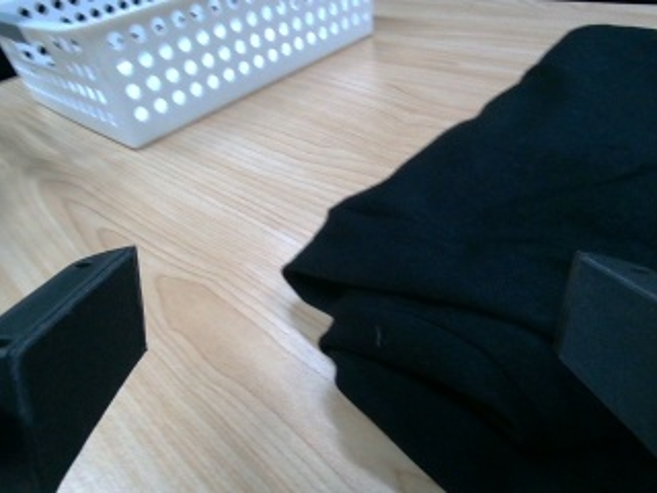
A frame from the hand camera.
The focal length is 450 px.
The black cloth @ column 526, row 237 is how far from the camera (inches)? It's about 5.2 in away.
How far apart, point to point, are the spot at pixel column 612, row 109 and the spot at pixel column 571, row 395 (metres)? Roughly 0.133 m in a straight line.
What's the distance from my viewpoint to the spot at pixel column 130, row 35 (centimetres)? Roughly 25.7 cm.
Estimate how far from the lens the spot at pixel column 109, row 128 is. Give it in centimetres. 29.7 cm, roughly.
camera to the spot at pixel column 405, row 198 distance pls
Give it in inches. I'd say 6.3 in.
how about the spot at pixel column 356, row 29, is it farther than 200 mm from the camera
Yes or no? Yes
